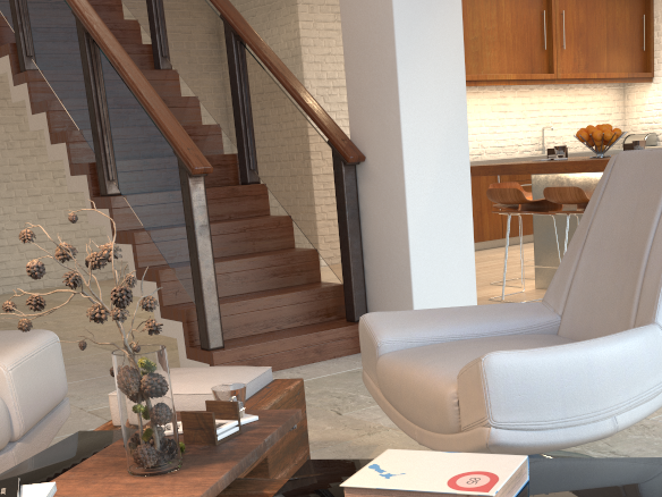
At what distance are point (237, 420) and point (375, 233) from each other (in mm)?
2968

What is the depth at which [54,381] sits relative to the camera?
3.53 meters

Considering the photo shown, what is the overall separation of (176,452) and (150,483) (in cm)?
10

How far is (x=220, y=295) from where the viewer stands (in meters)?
5.48

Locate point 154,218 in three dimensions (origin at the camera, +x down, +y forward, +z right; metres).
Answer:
(-0.14, 5.34, -0.91)

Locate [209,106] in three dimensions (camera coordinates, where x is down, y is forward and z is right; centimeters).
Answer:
(-88, 657, -76)

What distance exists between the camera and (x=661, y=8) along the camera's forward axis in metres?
11.9

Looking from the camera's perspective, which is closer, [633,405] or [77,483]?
[77,483]

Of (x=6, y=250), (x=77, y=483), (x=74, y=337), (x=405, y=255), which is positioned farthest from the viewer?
(x=6, y=250)

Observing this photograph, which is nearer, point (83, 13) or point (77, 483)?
point (77, 483)

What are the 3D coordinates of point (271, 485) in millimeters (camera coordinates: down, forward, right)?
(552, 2284, -142)

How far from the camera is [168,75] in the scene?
6.94 metres

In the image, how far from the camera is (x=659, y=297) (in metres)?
2.81

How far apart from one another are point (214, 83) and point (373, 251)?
5.77 feet

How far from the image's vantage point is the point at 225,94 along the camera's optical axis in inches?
251

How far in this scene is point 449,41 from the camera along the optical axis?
5235mm

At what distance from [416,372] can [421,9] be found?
2714 mm

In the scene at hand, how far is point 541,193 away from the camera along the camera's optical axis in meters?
7.18

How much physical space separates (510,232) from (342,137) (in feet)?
18.1

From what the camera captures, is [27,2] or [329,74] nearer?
[27,2]

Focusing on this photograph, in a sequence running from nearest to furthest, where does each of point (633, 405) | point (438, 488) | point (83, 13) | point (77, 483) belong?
point (438, 488), point (77, 483), point (633, 405), point (83, 13)

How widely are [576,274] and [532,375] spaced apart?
2.87 feet

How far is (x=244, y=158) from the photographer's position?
6214 mm
